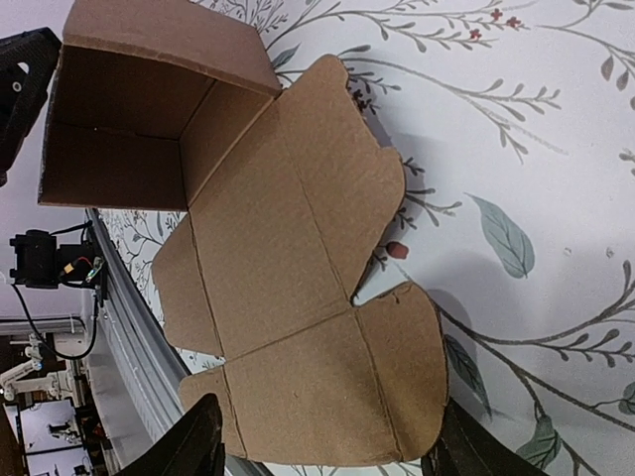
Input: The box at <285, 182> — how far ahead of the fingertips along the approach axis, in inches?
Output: 2.9
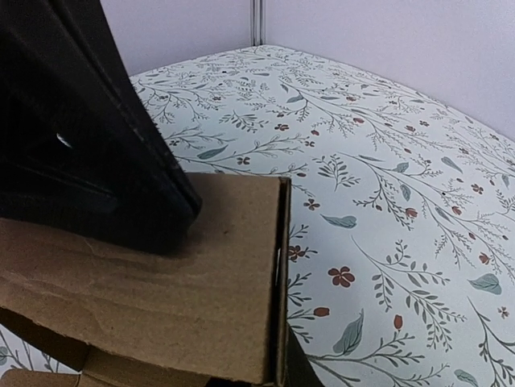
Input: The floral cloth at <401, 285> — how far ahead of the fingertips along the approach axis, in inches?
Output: 2.2
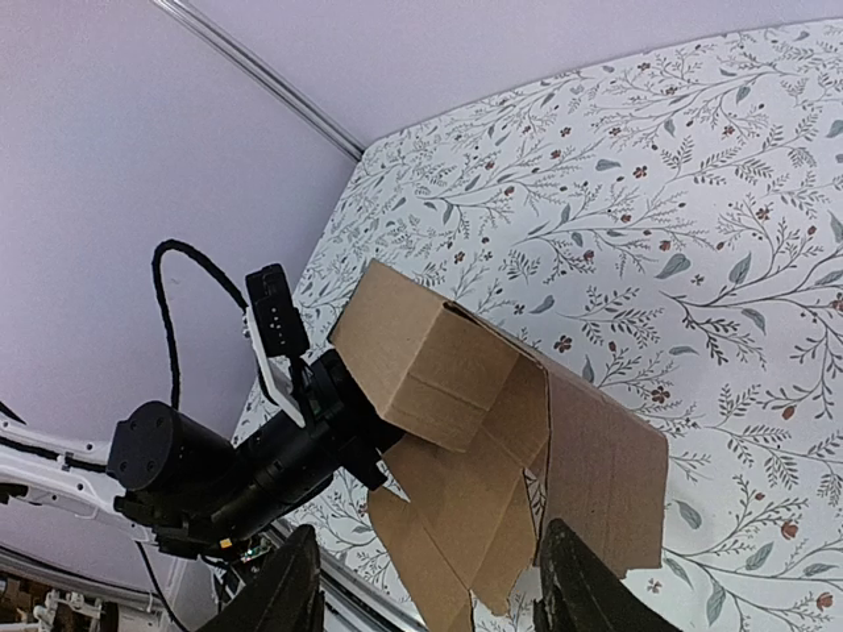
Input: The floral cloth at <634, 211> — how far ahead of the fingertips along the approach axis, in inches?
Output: 13.4
